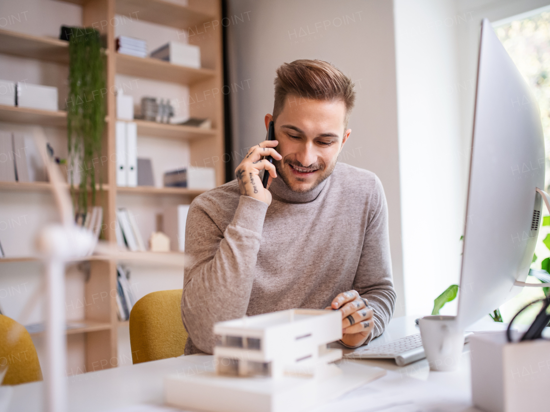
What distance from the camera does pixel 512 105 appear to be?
0.64 m

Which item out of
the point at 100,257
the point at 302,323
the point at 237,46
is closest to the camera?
the point at 100,257

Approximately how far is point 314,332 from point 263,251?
625 mm

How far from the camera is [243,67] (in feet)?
9.57

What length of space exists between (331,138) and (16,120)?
1.89 metres

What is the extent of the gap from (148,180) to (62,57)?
81 centimetres

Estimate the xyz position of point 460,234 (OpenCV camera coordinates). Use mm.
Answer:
(967, 151, 2204)

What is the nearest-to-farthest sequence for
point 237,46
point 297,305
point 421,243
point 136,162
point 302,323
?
point 302,323 < point 297,305 < point 421,243 < point 136,162 < point 237,46

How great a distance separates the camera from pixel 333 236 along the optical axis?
1288 mm

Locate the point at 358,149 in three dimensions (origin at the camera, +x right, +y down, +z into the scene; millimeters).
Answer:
(424, -284, 2153)

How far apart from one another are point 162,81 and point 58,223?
8.88ft

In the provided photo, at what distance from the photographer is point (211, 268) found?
98 cm

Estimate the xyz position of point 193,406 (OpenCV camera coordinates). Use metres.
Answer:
(-0.11, 0.27, 0.58)

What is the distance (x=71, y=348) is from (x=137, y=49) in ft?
5.76

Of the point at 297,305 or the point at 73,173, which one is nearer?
the point at 297,305

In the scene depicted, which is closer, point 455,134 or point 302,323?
point 302,323

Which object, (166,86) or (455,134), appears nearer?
(455,134)

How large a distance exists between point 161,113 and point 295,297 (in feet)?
6.01

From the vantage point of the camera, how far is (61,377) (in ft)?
1.18

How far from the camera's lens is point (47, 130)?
7.84ft

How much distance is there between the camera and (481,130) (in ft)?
1.78

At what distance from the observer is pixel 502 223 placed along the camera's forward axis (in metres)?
0.63

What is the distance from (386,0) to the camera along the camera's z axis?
1996 millimetres
